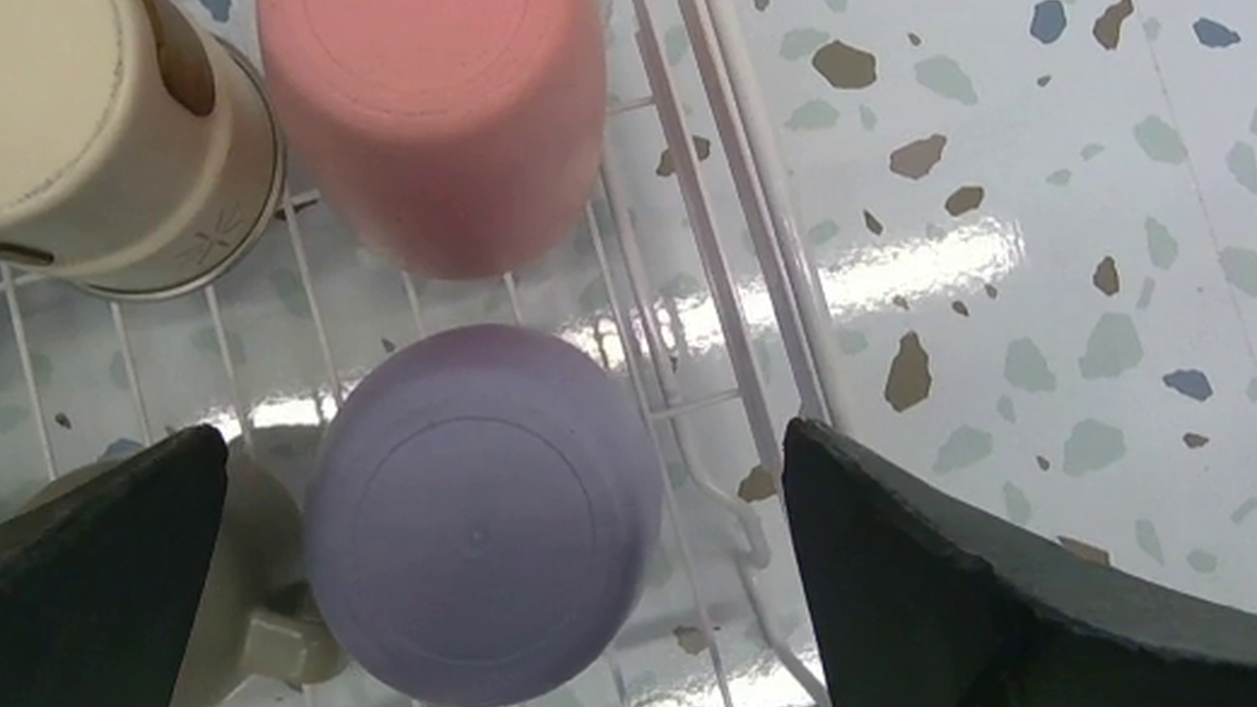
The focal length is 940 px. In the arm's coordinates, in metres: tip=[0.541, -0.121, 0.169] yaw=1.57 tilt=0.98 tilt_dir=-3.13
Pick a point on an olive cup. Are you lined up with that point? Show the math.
Olive cup: pixel (242, 599)
Spot straight below the gripper: (506, 437)
Error right in the picture: about -0.059 m
Error up in the picture: about -0.035 m
Picture right, in the arm's axes = (cos(yaw), sin(yaw)) = (cos(1.57), sin(1.57)) = (0.001, 1.000)
Picture up, in the arm's axes = (-sin(yaw), cos(yaw)) = (-1.000, 0.001)
Move = error right * picture right + error up * picture up = -0.059 * (0.001, 1.000) + (-0.035) * (-1.000, 0.001) = (0.035, -0.059) m
Target = tip + move = (0.541, -0.121) + (0.035, -0.059) = (0.576, -0.180) m
Distance to move = sqrt(0.035^2 + (-0.059)^2) = 0.069 m
Lined up (within 0.02 m)? 0.069 >= 0.02, so no
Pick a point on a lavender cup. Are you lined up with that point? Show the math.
Lavender cup: pixel (476, 512)
Spot straight below the gripper: (506, 437)
Error right in the picture: about -0.004 m
Error up in the picture: about -0.011 m
Picture right, in the arm's axes = (cos(yaw), sin(yaw)) = (cos(1.57), sin(1.57)) = (0.001, 1.000)
Picture up, in the arm's axes = (-sin(yaw), cos(yaw)) = (-1.000, 0.001)
Move = error right * picture right + error up * picture up = -0.004 * (0.001, 1.000) + (-0.011) * (-1.000, 0.001) = (0.011, -0.004) m
Target = tip + move = (0.541, -0.121) + (0.011, -0.004) = (0.552, -0.125) m
Distance to move = sqrt(0.011^2 + (-0.004)^2) = 0.012 m
Lined up (within 0.02 m)? 0.012 < 0.02, so yes
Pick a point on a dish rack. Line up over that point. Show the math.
Dish rack: pixel (739, 312)
Spot straight below the gripper: (506, 437)
Error right in the picture: about 0.066 m
Error up in the picture: about 0.036 m
Picture right, in the arm's axes = (cos(yaw), sin(yaw)) = (cos(1.57), sin(1.57)) = (0.001, 1.000)
Picture up, in the arm's axes = (-sin(yaw), cos(yaw)) = (-1.000, 0.001)
Move = error right * picture right + error up * picture up = 0.066 * (0.001, 1.000) + 0.036 * (-1.000, 0.001) = (-0.036, 0.066) m
Target = tip + move = (0.541, -0.121) + (-0.036, 0.066) = (0.505, -0.055) m
Distance to move = sqrt((-0.036)^2 + 0.066^2) = 0.075 m
Lined up already (within 0.02 m)? 0.075 >= 0.02, so no
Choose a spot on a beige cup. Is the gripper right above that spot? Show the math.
Beige cup: pixel (1, 83)
Spot straight below the gripper: (506, 437)
Error right in the picture: about -0.094 m
Error up in the picture: about 0.063 m
Picture right, in the arm's axes = (cos(yaw), sin(yaw)) = (cos(1.57), sin(1.57)) = (0.001, 1.000)
Picture up, in the arm's axes = (-sin(yaw), cos(yaw)) = (-1.000, 0.001)
Move = error right * picture right + error up * picture up = -0.094 * (0.001, 1.000) + 0.063 * (-1.000, 0.001) = (-0.063, -0.094) m
Target = tip + move = (0.541, -0.121) + (-0.063, -0.094) = (0.478, -0.215) m
Distance to move = sqrt((-0.063)^2 + (-0.094)^2) = 0.113 m
Lined up (within 0.02 m)? 0.113 >= 0.02, so no
